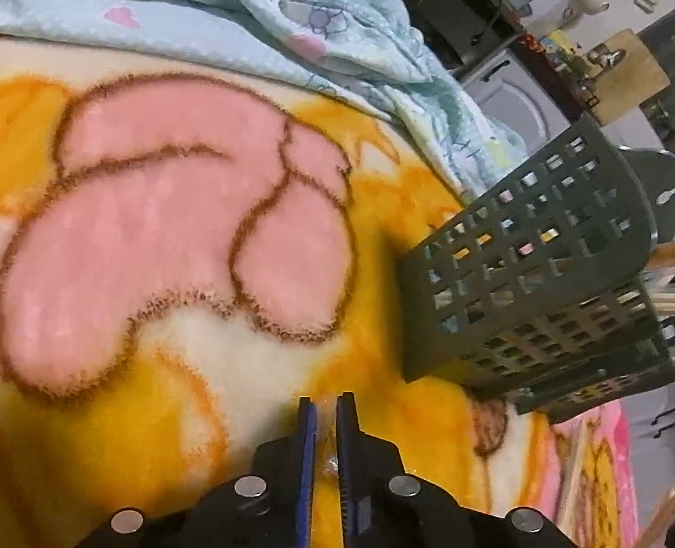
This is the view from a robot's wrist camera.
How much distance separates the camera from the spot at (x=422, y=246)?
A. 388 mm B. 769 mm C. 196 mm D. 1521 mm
C

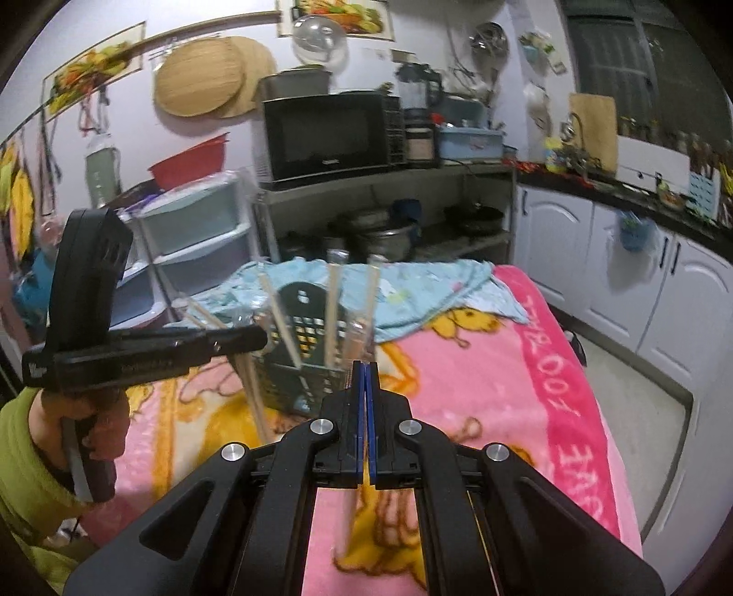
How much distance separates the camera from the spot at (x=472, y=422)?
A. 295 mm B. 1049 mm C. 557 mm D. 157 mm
A

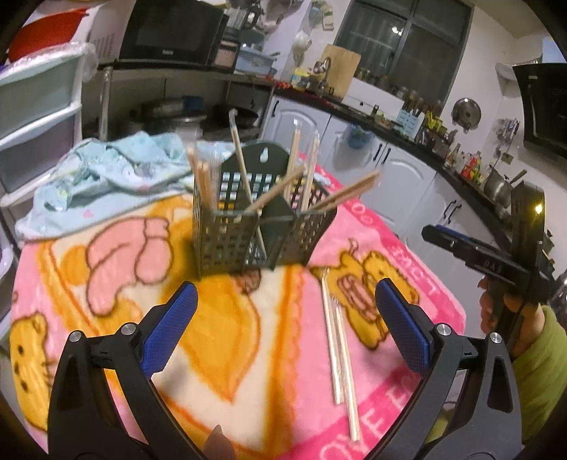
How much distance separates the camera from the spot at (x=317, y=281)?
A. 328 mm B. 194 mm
A

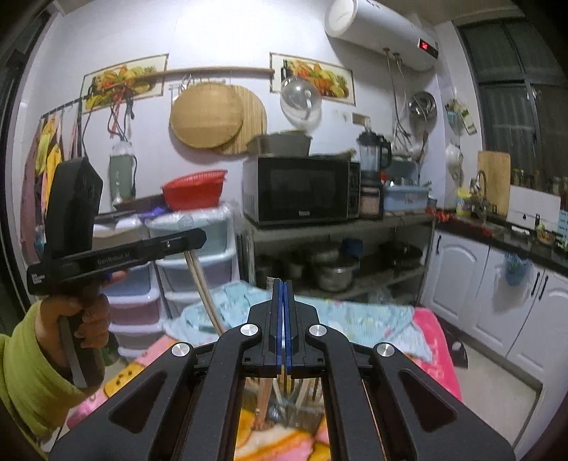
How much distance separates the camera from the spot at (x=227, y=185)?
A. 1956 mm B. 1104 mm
B

